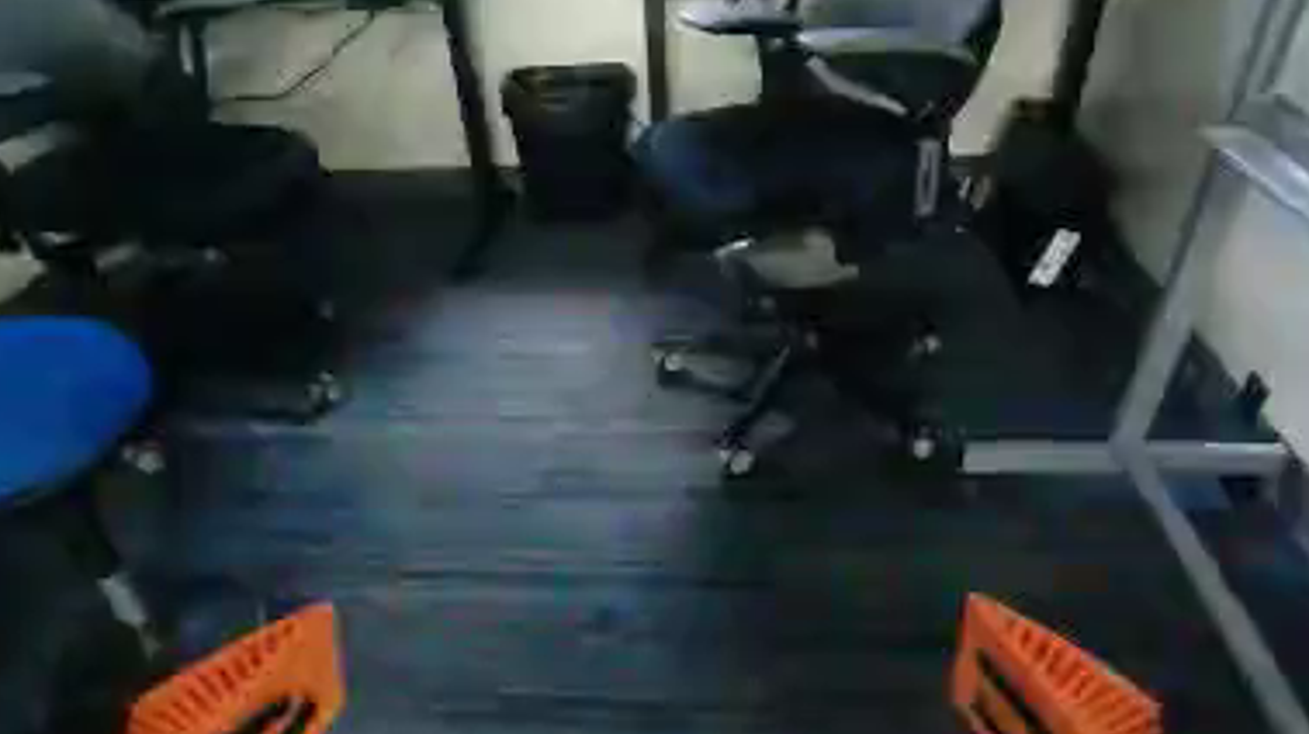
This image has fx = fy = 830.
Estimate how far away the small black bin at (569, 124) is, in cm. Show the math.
True size ≈ 41.4 cm
Endpoints: (569, 67), (569, 219)
Size in the image = 219 − 67 = 152 px
Depth = focal length × true size ÷ size in the image = 830 × 41.4 ÷ 152 = 226.1 cm
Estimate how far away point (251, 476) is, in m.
1.625
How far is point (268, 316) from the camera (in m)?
2.059
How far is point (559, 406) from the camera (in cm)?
175.7
